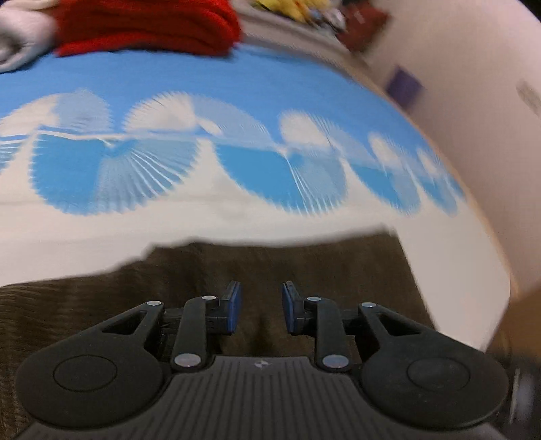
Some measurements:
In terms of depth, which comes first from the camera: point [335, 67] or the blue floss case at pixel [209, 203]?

not visible

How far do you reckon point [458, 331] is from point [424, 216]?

roughly 29.6 cm

